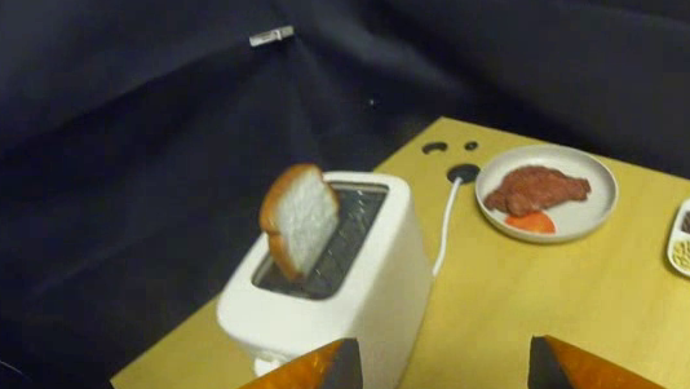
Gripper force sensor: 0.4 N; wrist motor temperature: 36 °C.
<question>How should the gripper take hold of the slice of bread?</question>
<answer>Gently, by its exposed upper edge.</answer>
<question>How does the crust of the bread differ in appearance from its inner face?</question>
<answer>The crust is golden brown, whereas the inner face is pale and whitish.</answer>
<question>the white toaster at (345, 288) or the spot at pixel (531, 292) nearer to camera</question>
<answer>the white toaster at (345, 288)</answer>
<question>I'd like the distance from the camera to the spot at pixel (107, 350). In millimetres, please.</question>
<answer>820mm</answer>
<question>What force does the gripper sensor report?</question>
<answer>The gripper sensor reports a force of 0.4 N.</answer>
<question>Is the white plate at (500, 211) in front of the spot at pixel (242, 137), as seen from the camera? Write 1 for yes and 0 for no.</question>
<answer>1</answer>
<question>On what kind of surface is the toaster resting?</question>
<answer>The toaster is resting on a table with a light, yellowish wood-coloured top.</answer>
